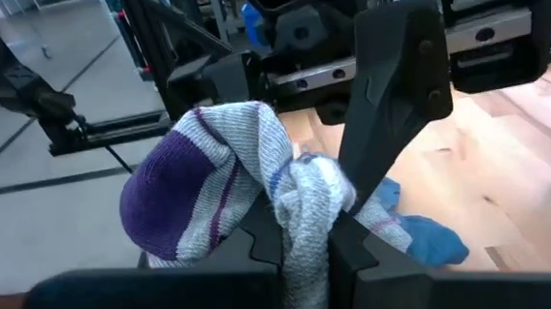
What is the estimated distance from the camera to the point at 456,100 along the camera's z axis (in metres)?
0.531

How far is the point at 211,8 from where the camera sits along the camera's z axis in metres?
2.420

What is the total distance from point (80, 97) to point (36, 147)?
73.1 centimetres

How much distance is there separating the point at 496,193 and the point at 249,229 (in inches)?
15.79

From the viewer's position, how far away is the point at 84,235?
1445 mm

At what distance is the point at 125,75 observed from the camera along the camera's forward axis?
3.015 m

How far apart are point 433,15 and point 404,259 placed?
0.308 ft

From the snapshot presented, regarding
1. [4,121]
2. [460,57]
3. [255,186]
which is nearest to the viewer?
[255,186]

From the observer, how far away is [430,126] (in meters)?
0.489

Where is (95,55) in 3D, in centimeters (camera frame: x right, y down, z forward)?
(-219.0, -120.3, 371.3)

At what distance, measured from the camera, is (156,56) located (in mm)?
505

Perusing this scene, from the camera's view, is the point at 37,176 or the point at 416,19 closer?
the point at 416,19

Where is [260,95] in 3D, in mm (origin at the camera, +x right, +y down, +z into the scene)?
(-8, -32, 169)

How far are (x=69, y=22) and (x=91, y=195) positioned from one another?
182.37 inches

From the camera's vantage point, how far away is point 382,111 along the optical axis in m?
0.118

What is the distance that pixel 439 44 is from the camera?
0.399 feet

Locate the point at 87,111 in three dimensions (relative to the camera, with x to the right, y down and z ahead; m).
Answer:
(-1.538, -0.349, 2.506)

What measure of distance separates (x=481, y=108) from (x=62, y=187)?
2.035 metres

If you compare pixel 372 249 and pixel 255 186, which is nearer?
pixel 372 249

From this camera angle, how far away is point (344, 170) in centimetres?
10.7

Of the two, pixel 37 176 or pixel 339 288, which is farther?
pixel 37 176

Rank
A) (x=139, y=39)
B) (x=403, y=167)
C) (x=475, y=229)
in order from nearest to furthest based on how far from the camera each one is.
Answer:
(x=475, y=229)
(x=403, y=167)
(x=139, y=39)

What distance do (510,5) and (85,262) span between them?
159.6 centimetres
